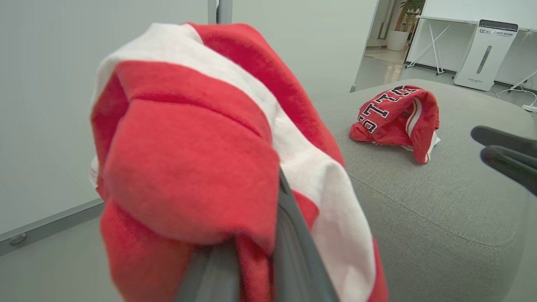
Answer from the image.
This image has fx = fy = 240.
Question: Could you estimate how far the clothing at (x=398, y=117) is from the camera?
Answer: Maybe 17.1 in.

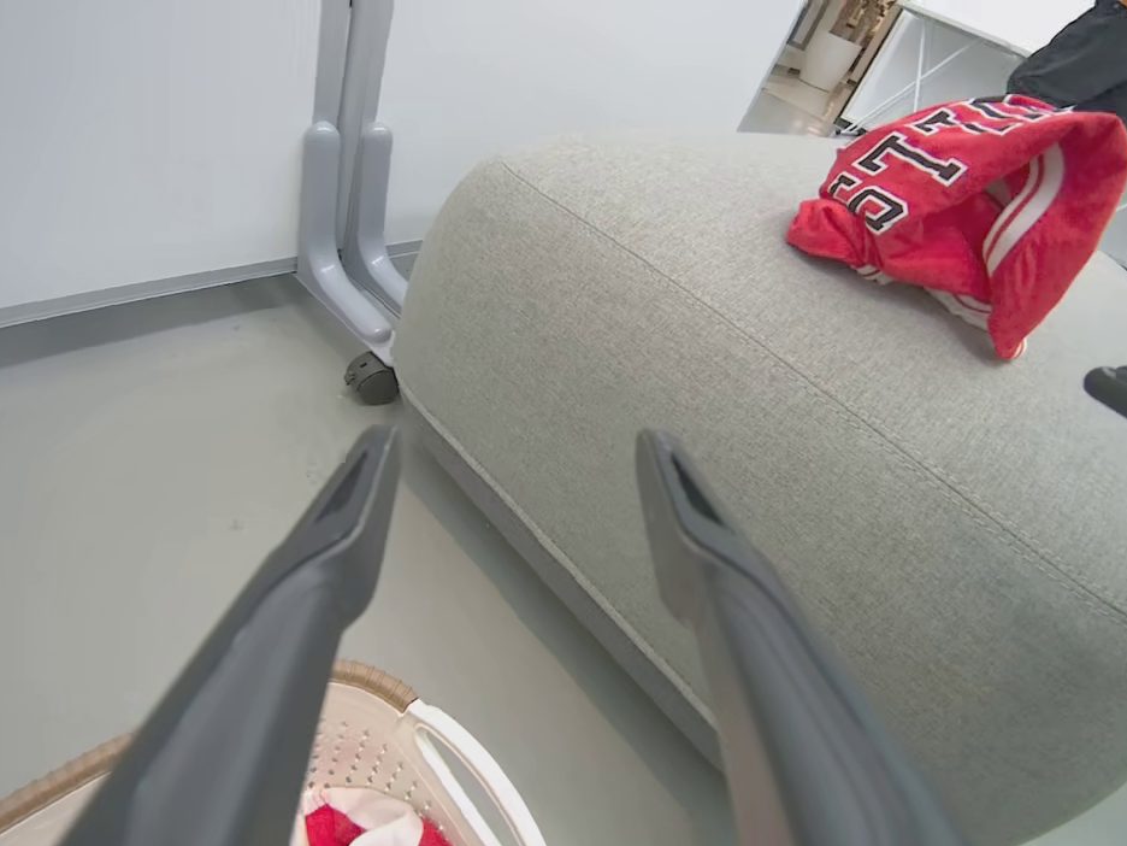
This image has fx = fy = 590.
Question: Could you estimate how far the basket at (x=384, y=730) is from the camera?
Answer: Maybe 11.8 in.

